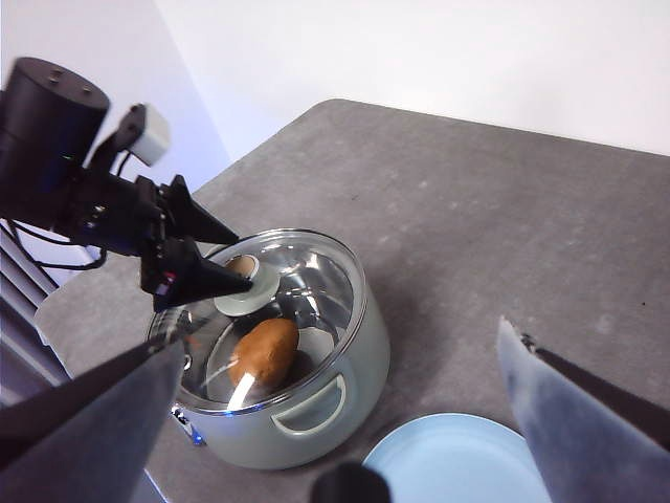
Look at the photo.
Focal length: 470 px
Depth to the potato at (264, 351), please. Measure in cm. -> 49.3 centimeters.
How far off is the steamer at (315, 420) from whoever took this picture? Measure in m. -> 0.435 meters.
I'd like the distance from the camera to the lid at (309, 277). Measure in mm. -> 580 millimeters.
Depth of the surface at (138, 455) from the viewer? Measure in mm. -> 106 millimeters.
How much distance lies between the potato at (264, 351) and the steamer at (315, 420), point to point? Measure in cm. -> 9.6 centimeters.
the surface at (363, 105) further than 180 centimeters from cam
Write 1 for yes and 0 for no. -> 0
